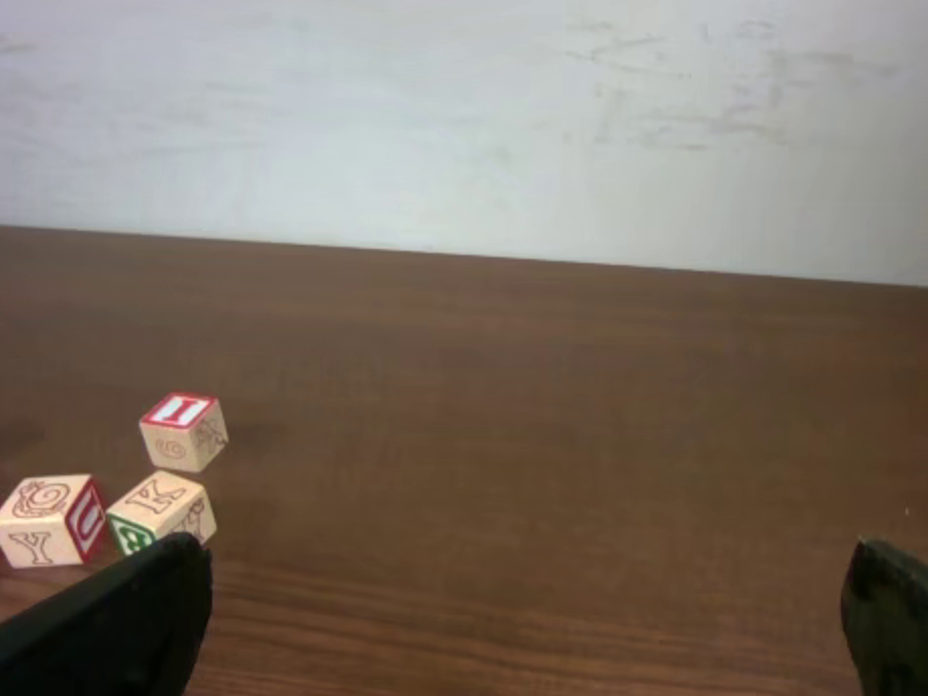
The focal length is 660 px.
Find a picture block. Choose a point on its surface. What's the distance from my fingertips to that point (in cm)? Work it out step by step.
Where the fingertips would meet: at (522, 571), depth ~ 9.5 cm
Picture block: at (51, 520), depth ~ 28.6 cm
Ahead = object depth - fingertip depth = 28.6 - 9.5 = 19.1 cm
Right of the fingertips ~ -20.8 cm
Down from the fingertips ~ 4.9 cm
Distance = sqrt(ahead**2 + right**2 + down**2) = sqrt(19.1**2 + (-20.8)**2 + 4.9**2) = 28.7 cm
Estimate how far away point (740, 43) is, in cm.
51.6
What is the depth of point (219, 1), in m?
0.547
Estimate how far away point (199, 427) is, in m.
0.351
